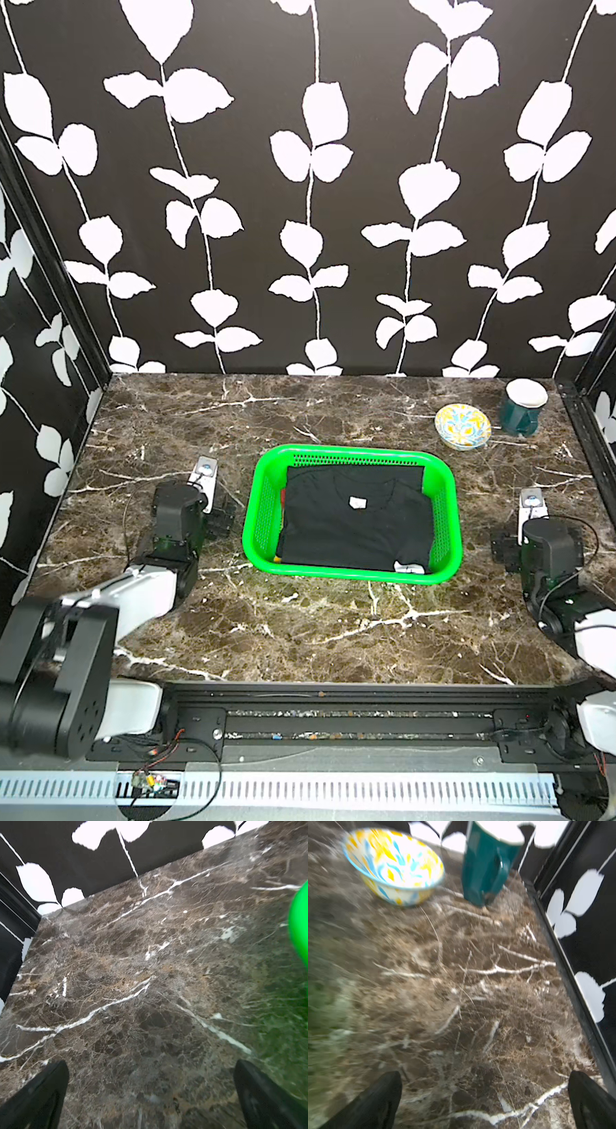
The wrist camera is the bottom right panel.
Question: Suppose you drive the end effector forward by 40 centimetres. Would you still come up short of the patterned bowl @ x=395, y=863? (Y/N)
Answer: N

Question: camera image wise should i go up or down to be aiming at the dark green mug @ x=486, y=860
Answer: up

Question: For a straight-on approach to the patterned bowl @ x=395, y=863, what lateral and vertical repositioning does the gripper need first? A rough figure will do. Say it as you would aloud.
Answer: fourteen centimetres to the left, twelve centimetres up

